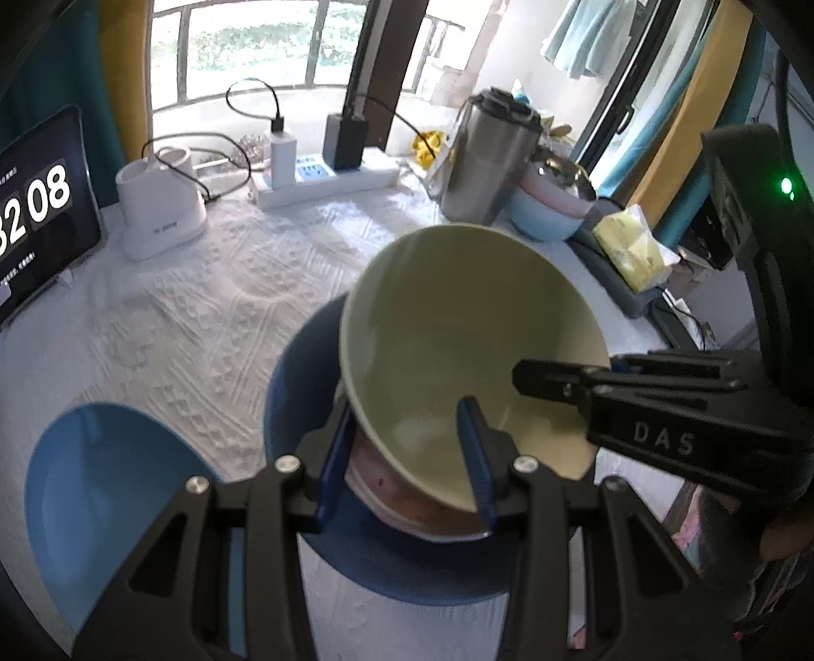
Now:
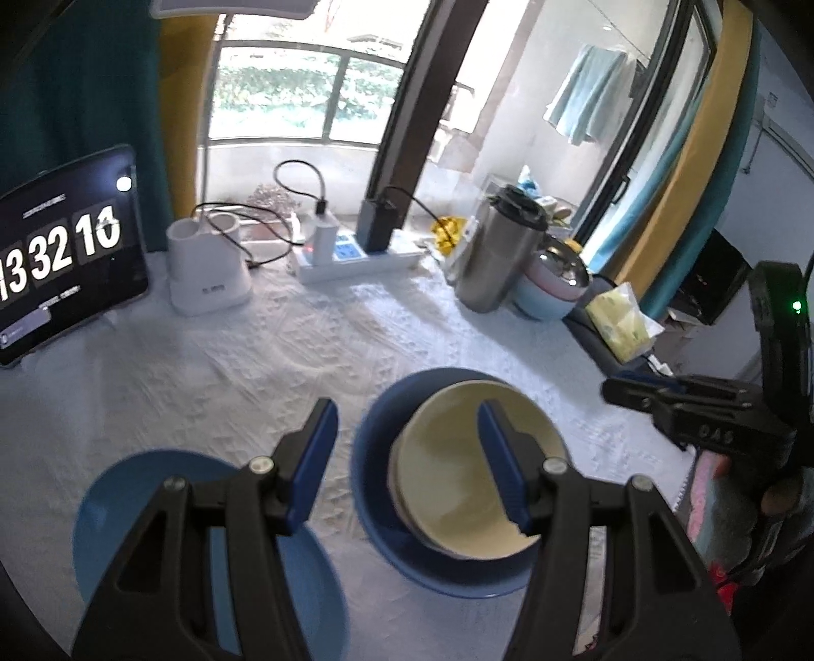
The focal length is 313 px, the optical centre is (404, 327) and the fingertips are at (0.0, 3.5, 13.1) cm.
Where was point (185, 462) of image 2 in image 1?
[121, 419]
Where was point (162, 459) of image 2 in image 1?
[97, 416]
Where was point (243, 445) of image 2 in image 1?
[183, 393]
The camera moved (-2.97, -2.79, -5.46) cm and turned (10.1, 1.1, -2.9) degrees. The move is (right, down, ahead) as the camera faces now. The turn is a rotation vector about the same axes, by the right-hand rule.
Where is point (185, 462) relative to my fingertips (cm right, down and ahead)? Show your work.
Match in image 1: (121, 419)
Lens distortion: too large to triangulate
Estimated depth ≈ 15.3 cm
Right of the camera ≈ -14.4 cm
Down from the camera ≈ 8.9 cm
Offset = (right, down, depth) - fingertips = (-14.4, 8.9, 15.3) - (0.0, 3.5, 13.1) = (-14.4, 5.4, 2.2) cm
Between the fingers? no
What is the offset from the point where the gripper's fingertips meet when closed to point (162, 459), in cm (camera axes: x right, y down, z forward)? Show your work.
Match in image 1: (97, 416)
Lens distortion: too large to triangulate
Estimated depth ≈ 14.5 cm
Right of the camera ≈ -16.0 cm
Down from the camera ≈ 8.7 cm
Offset = (right, down, depth) - fingertips = (-16.0, 8.7, 14.5) - (0.0, 3.5, 13.1) = (-16.0, 5.2, 1.4) cm
Between the fingers? no
